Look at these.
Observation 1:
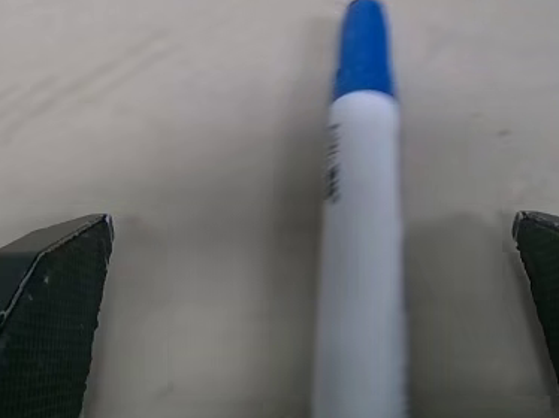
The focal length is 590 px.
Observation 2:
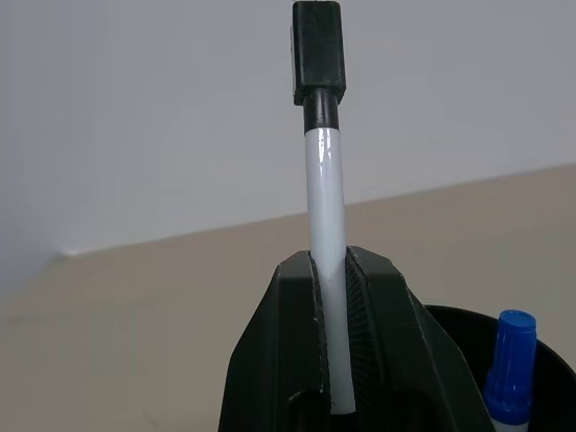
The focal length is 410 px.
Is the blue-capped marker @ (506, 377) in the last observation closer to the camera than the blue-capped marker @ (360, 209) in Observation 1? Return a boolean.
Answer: false
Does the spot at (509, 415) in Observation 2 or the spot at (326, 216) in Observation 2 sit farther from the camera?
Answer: the spot at (509, 415) in Observation 2
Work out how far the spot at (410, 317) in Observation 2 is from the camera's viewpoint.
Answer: approx. 6.6 cm
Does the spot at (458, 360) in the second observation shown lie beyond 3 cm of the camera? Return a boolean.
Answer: true
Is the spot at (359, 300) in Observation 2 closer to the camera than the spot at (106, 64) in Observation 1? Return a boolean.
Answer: true
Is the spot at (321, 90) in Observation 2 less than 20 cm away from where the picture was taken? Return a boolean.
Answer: true
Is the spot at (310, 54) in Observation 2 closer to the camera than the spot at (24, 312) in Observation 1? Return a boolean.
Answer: false
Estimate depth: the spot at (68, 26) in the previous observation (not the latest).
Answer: approx. 14.1 cm
